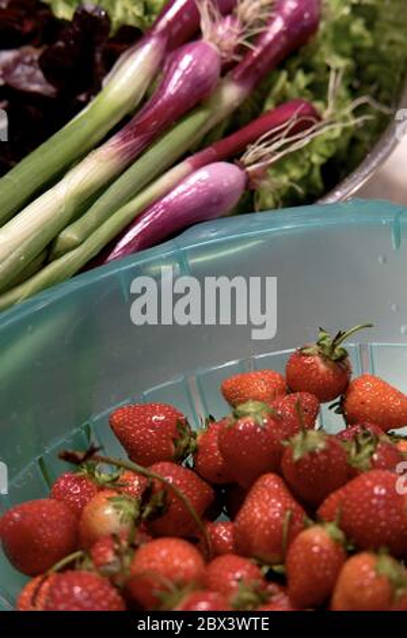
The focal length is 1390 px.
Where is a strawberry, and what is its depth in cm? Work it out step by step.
Location: (267, 521)
Edges: (259, 559), (277, 477)
Size in pixels = √((277 - 259)² + (559 - 477)²) = 84 px
Real size ≈ 3.3 cm
Distance from the camera = focal length × real size / size in pixels = 1390 × 3.3 / 84 = 54.6 cm
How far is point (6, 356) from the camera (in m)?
0.653
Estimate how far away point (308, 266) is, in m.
0.713
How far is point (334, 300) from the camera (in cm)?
71.0
